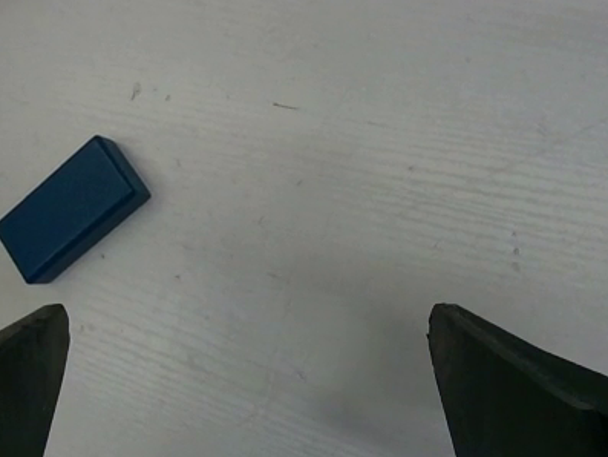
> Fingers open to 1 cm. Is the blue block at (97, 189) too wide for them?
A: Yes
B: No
A
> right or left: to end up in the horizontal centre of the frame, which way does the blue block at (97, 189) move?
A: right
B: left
A
